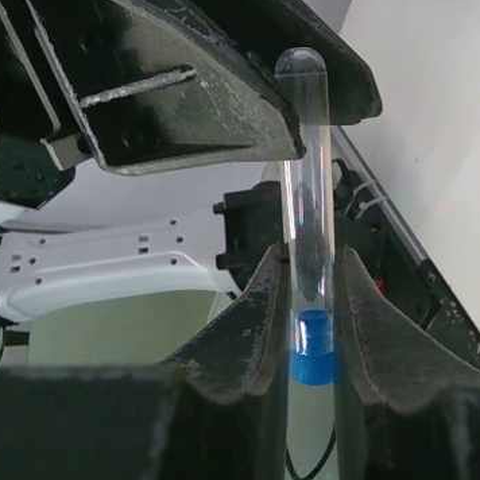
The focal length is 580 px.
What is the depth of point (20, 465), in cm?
3.0
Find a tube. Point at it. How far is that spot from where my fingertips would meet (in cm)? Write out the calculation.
Where the fingertips would meet: at (314, 256), depth ~ 14.9 cm
Tube: at (301, 69), depth ~ 12.8 cm
Ahead = object depth - fingertip depth = 12.8 - 14.9 = -2.1 cm
Right of the fingertips ~ -0.3 cm
Down from the fingertips ~ -4.3 cm
Distance = sqrt(ahead**2 + right**2 + down**2) = sqrt((-2.1)**2 + (-0.3)**2 + (-4.3)**2) = 4.8 cm
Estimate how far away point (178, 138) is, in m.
0.156
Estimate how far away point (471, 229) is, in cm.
43.7
